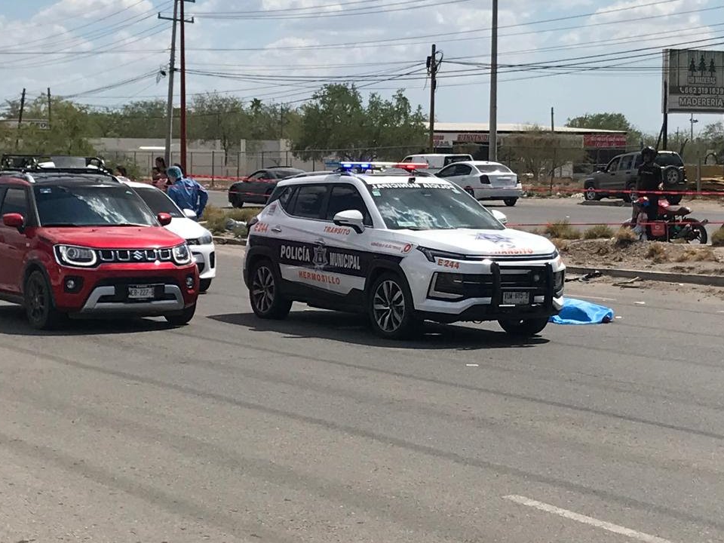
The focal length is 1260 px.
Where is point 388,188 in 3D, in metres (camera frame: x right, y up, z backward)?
(0.28, 0.91, -13.83)

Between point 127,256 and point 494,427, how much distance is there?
598 centimetres

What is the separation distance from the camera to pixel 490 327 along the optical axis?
1432 cm

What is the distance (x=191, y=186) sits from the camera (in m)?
20.7

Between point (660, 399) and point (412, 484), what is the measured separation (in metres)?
3.38

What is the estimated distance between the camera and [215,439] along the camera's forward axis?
8.21 metres

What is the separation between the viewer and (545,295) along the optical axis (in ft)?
41.6

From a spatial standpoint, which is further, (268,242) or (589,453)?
(268,242)

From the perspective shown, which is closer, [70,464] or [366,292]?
[70,464]

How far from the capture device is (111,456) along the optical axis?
25.3ft

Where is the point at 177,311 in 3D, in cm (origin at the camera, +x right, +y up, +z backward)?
(-199, -43, -1372)

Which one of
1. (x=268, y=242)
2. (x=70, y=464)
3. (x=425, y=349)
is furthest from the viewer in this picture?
(x=268, y=242)

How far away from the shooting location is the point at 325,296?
13996mm

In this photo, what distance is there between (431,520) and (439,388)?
12.7 ft

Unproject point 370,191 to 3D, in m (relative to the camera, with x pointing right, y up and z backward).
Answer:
(0.09, 0.87, -13.75)

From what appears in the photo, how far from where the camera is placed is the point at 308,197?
14652 millimetres

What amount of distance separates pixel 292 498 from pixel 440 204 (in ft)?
24.3

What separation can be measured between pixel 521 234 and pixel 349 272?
6.16 ft

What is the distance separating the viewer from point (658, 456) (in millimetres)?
7716

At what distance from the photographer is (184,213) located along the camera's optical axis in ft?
58.7

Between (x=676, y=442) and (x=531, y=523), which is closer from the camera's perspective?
(x=531, y=523)

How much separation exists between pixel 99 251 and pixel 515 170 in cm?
5650

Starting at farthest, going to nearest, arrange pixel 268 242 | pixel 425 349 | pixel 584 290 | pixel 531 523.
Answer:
pixel 584 290 > pixel 268 242 > pixel 425 349 > pixel 531 523
